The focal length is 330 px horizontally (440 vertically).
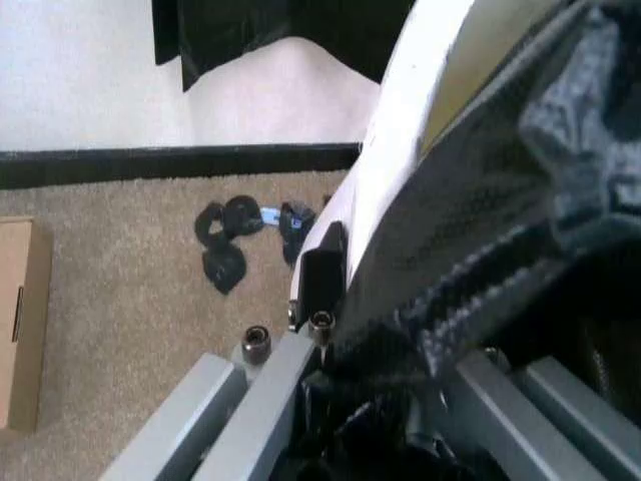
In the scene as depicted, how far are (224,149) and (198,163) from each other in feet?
0.154

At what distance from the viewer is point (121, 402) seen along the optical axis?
0.398 metres

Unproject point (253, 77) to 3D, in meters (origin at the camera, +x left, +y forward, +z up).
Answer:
(0.092, 0.461, 0.176)

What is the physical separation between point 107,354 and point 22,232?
5.78 inches

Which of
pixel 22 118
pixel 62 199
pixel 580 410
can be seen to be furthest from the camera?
pixel 62 199

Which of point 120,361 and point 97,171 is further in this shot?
point 97,171

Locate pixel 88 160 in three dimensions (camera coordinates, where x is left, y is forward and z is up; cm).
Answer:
(33.6, 46.9, 8.9)

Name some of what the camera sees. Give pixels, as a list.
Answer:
- crinkled bag [501,201]

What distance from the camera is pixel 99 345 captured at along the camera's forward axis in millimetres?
418

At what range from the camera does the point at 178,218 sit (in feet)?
1.711

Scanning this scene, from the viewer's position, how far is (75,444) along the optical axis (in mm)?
366

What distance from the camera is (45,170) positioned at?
456 millimetres

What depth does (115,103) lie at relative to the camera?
42.1 cm

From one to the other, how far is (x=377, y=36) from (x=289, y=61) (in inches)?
4.86

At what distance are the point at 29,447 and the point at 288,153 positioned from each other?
457mm

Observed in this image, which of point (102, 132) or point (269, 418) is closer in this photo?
point (269, 418)

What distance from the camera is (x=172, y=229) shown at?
0.511m

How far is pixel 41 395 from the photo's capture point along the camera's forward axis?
37.8cm
